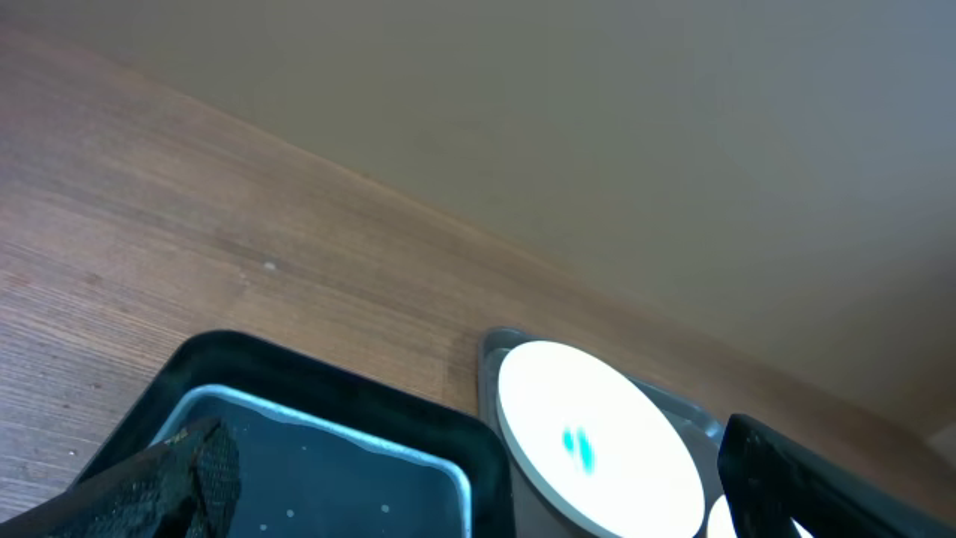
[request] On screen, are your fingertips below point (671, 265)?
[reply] yes
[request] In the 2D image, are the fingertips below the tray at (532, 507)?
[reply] no
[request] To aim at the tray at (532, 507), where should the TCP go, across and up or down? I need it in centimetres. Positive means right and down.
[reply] (+3.5, +20.3)
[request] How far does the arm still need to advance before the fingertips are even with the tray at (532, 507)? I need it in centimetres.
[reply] 14.2
